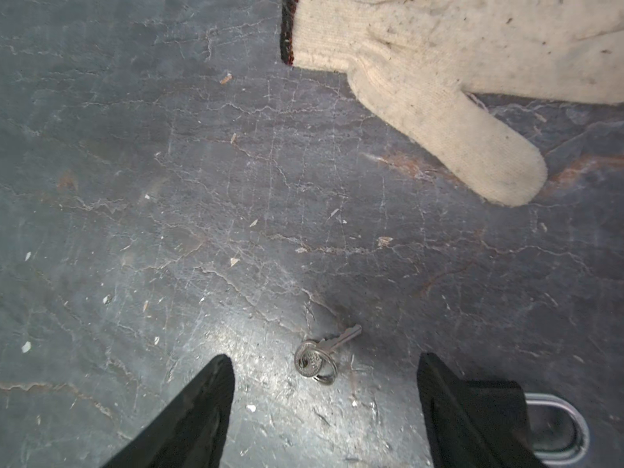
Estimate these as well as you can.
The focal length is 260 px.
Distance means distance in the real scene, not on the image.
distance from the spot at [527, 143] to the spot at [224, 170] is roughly 16.5 centimetres
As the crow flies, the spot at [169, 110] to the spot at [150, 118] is 1.6 centimetres.
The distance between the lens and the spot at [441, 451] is 7.6 centimetres.
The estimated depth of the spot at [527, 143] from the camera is 11.9 centimetres.
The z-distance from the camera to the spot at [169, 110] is 18.2 centimetres.
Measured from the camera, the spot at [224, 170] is 16.7 centimetres away.
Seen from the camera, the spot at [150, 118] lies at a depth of 18.6 centimetres.
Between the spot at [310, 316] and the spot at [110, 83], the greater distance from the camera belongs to the spot at [110, 83].
